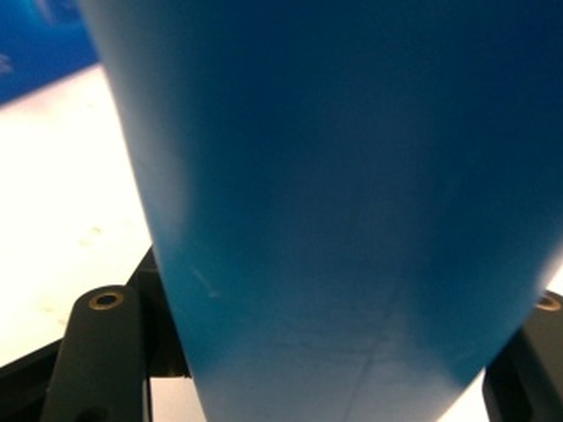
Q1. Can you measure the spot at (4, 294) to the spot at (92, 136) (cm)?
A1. Approximately 14.1 cm.

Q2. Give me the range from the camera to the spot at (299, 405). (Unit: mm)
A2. Around 76 mm.

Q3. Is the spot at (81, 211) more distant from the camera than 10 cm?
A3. yes

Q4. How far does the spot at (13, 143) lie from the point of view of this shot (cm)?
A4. About 29.6 cm from the camera.

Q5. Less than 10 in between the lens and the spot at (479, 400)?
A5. yes

